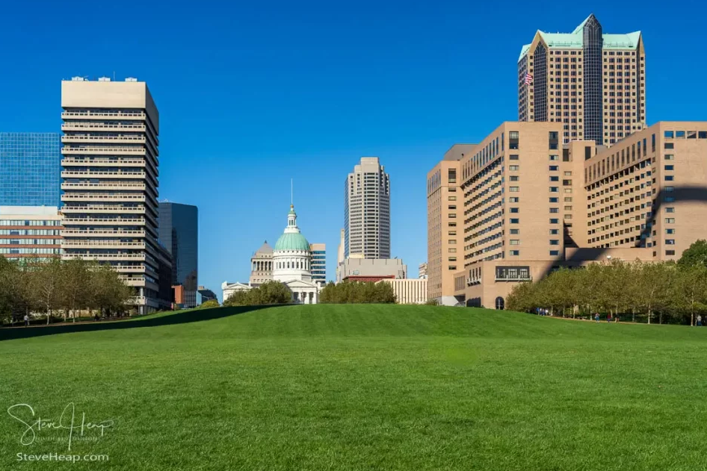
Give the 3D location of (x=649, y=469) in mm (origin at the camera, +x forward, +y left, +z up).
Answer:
(12700, -4975, -3930)

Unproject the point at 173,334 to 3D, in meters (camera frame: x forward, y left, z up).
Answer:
(69.08, 16.38, -8.97)

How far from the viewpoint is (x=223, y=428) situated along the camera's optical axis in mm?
15619

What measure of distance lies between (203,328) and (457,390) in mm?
59052

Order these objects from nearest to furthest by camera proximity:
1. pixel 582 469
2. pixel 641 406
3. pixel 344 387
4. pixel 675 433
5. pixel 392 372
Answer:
pixel 582 469
pixel 675 433
pixel 641 406
pixel 344 387
pixel 392 372

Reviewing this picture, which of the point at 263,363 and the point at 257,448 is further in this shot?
the point at 263,363

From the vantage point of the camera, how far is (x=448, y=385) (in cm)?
2164

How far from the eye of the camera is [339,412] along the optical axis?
17.5 metres

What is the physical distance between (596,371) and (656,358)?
6.88 metres

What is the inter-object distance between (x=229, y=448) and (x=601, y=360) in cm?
1980

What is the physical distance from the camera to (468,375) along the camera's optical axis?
24.2 meters

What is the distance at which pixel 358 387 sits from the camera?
70.6 ft

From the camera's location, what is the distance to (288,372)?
84.4ft

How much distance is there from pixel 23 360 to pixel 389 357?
15322 millimetres

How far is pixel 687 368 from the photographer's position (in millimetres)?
26388

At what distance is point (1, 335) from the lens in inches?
2605

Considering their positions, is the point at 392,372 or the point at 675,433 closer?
the point at 675,433

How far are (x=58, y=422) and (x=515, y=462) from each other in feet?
31.3

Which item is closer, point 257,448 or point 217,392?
point 257,448

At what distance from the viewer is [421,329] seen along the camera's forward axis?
246 feet

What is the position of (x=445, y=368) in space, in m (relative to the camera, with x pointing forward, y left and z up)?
(26.75, -3.23, -4.70)

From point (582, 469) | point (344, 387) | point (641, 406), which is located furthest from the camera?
point (344, 387)

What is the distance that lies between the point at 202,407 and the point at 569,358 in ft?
59.2
